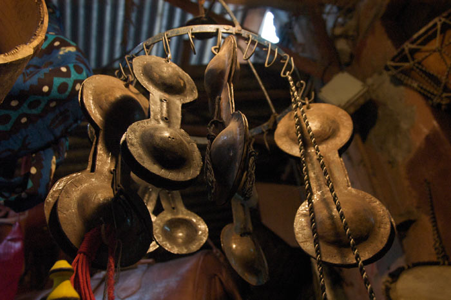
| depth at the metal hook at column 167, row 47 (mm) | 535 |
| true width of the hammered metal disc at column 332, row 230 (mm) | 114 |
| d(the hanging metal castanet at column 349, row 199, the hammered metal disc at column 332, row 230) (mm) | 52 |
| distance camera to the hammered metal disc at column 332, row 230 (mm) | 420 |
